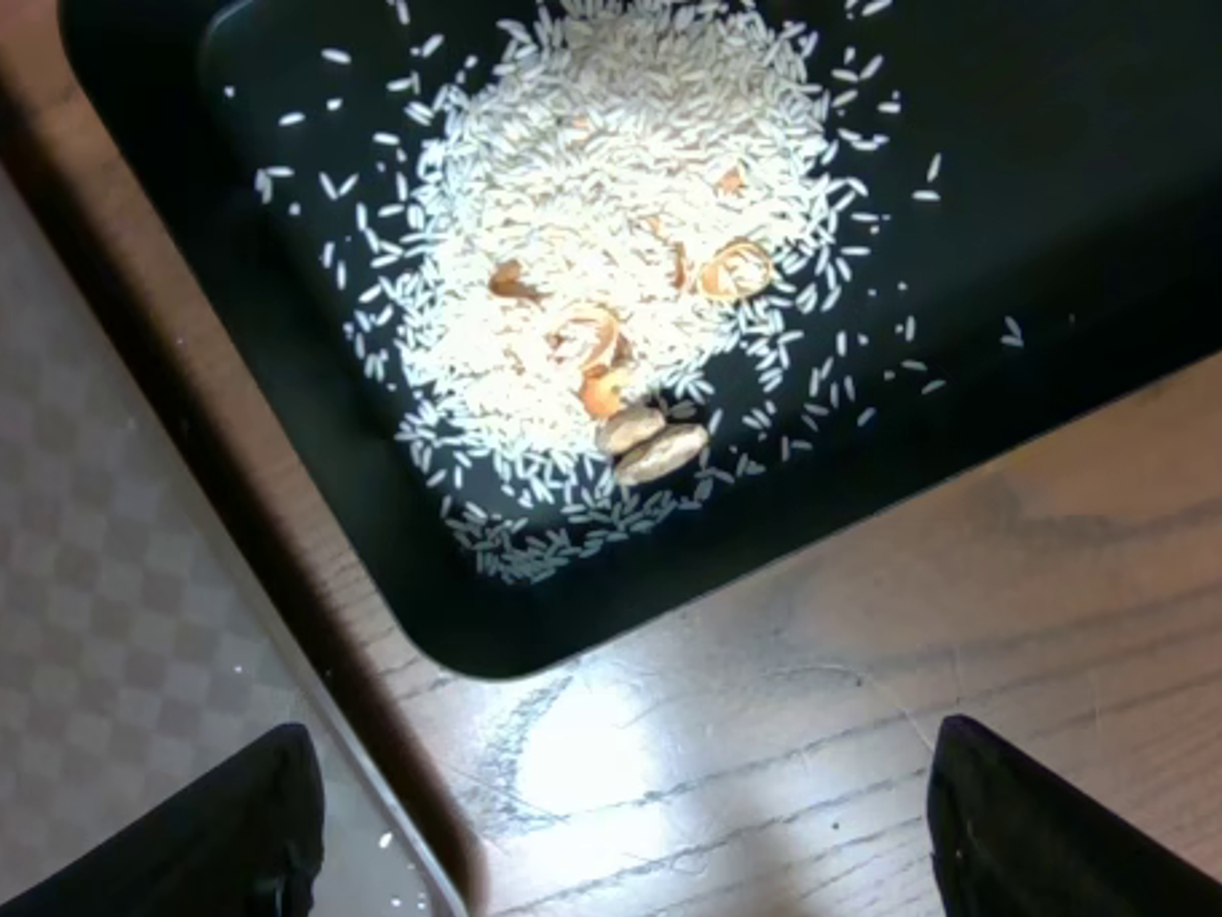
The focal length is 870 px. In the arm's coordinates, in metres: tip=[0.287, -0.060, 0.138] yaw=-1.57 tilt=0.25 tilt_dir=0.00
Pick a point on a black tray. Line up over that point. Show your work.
Black tray: pixel (1209, 148)
Where the gripper would land: (610, 507)
Gap right in the image: about 0.151 m
Gap up in the image: about 0.096 m
Image right, in the arm's axes = (cos(yaw), sin(yaw)) = (cos(-1.57), sin(-1.57)) = (0.001, -1.000)
Image up, in the arm's axes = (-sin(yaw), cos(yaw)) = (1.000, 0.001)
Move = gap right * image right + gap up * image up = 0.151 * (0.001, -1.000) + 0.096 * (1.000, 0.001) = (0.096, -0.151) m
Goal = tip + move = (0.287, -0.060) + (0.096, -0.151) = (0.383, -0.211) m
Distance to move = sqrt(0.096^2 + (-0.151)^2) = 0.179 m
Already lined up (within 0.02 m)? 0.179 >= 0.02, so no
